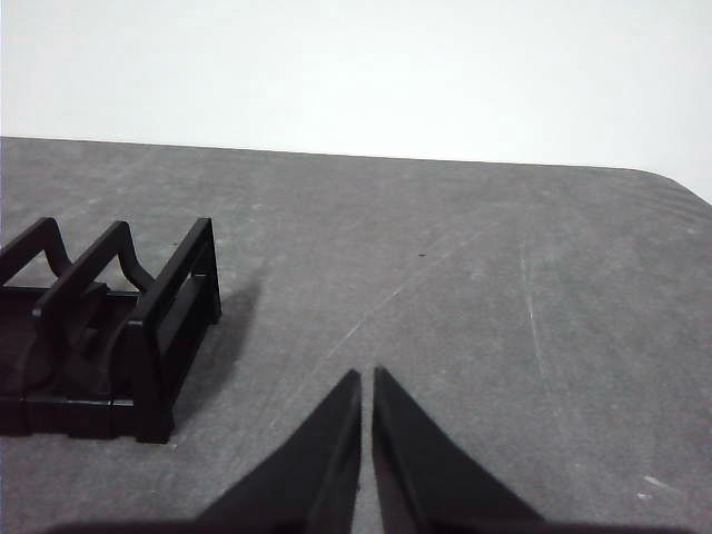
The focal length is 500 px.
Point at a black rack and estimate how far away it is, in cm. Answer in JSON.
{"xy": [92, 388], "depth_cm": 26.1}
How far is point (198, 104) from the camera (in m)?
0.684
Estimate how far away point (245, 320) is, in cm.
36.5
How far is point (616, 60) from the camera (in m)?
0.656
